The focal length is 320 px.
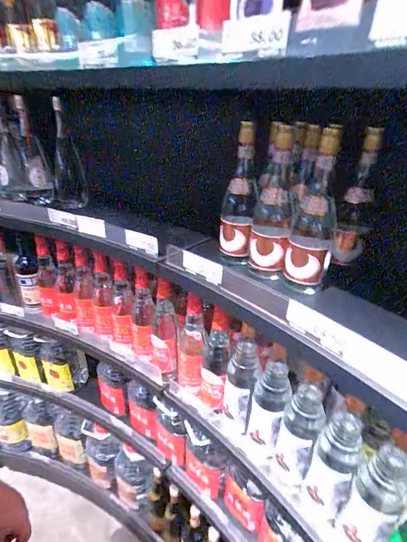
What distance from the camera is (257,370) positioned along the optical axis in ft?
1.912

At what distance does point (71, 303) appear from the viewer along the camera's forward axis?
2.916ft

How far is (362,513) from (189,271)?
0.450m

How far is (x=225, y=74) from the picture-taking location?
39.1cm

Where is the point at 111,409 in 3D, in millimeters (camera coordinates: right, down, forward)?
(-293, 443, 1023)

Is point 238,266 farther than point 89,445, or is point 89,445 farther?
point 89,445

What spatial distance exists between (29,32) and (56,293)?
0.606 m

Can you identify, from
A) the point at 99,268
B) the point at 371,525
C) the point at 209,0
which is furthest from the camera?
the point at 99,268

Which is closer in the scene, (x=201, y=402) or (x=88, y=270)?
(x=201, y=402)

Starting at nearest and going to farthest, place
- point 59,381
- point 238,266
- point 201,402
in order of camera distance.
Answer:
point 238,266 → point 201,402 → point 59,381

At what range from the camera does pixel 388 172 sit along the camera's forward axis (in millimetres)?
514

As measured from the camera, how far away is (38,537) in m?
1.137

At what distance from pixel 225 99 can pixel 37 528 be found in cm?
150.6

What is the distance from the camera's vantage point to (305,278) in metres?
0.524

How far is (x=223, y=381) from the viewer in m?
0.661

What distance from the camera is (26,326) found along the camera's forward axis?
3.347 feet

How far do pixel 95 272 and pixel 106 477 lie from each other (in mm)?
782

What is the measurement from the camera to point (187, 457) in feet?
2.760

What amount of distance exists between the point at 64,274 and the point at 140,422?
489 mm

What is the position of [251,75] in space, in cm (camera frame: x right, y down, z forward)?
(6.1, -24.8, 40.6)

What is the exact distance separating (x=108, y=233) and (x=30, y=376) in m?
0.721

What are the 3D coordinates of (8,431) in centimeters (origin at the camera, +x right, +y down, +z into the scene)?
(-74.8, 61.5, 122.7)

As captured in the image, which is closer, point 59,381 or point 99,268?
point 99,268
